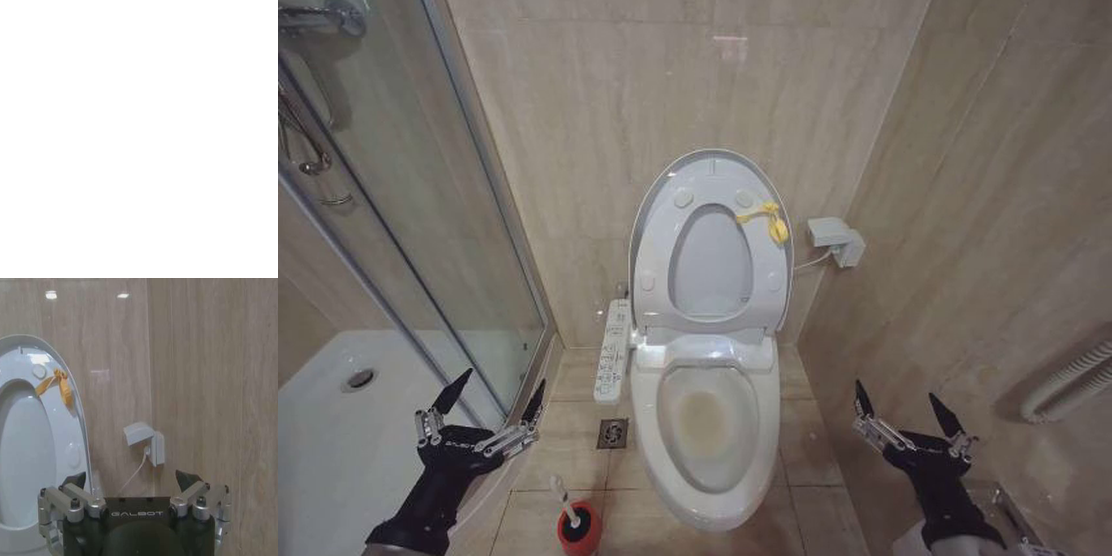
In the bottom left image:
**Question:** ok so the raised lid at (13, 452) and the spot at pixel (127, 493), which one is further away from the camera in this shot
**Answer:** Farther: the spot at pixel (127, 493)

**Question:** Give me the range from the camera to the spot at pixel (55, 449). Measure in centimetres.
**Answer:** Depth: 45.7cm.

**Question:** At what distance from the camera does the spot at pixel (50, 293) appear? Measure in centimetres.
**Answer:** Roughly 70.3cm from the viewpoint.

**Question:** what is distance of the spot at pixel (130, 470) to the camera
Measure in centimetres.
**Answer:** Approximately 78.7cm.

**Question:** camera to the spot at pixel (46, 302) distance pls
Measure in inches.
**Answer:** About 27.6in.

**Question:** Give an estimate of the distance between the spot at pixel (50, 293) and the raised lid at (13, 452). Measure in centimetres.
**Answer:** Around 48.9cm.

